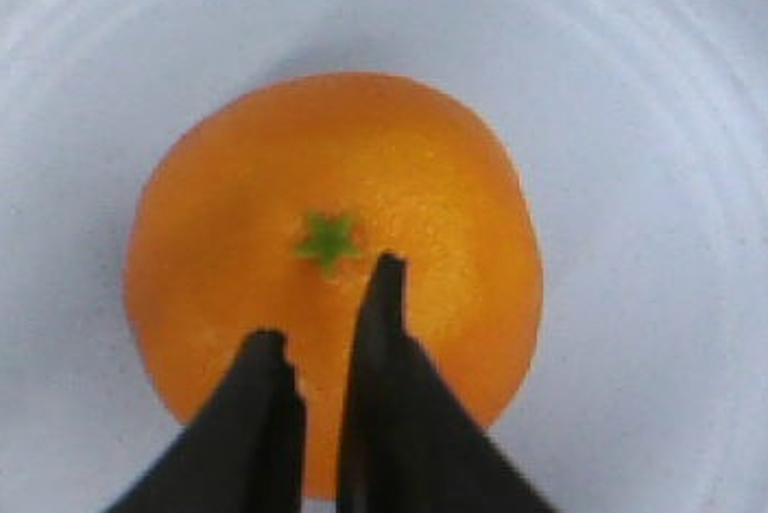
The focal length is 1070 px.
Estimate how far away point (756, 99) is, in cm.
22.7
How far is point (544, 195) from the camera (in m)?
0.231
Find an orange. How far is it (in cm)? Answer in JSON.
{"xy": [267, 215], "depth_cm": 16.8}
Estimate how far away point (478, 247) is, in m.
0.172
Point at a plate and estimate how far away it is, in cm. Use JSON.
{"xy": [742, 402], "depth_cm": 22.3}
